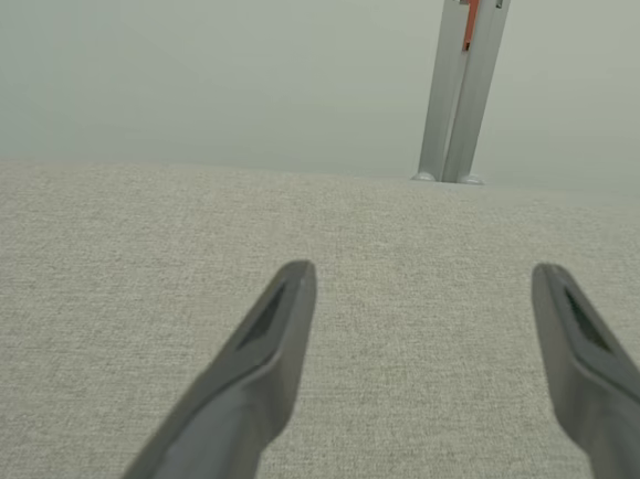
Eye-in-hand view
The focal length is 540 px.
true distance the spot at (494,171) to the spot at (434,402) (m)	0.580
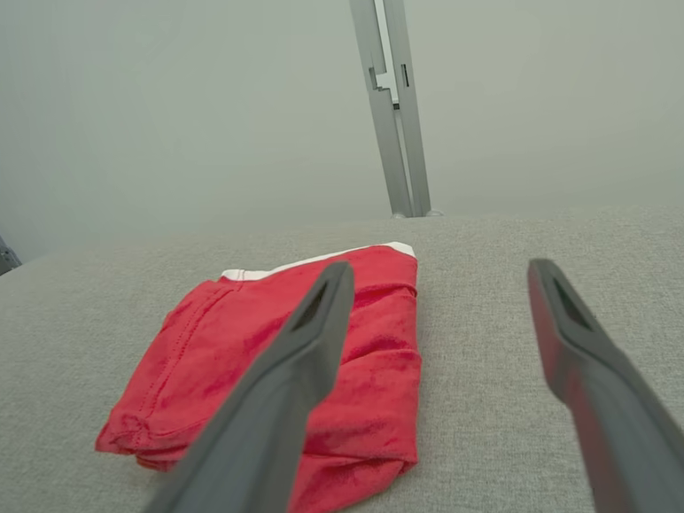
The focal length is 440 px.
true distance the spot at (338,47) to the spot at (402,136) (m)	0.177
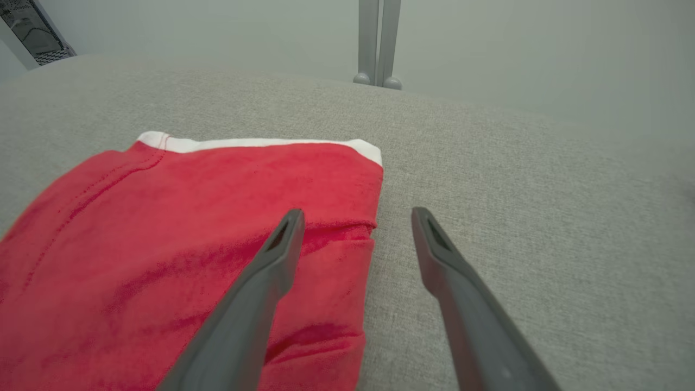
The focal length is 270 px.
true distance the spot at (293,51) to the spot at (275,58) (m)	0.056
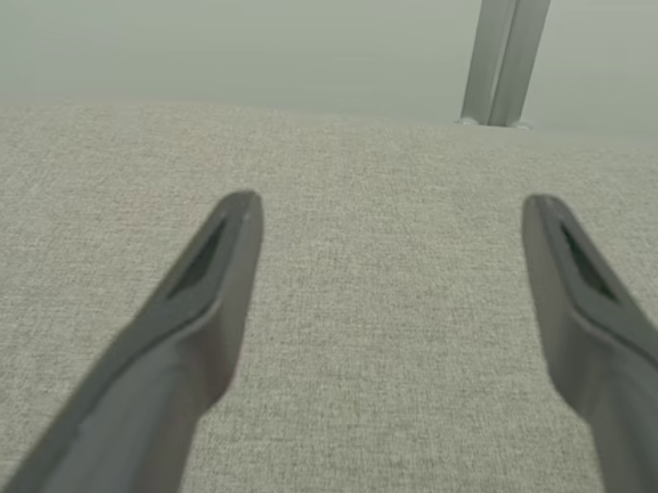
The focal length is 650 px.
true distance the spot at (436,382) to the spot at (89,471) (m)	0.207
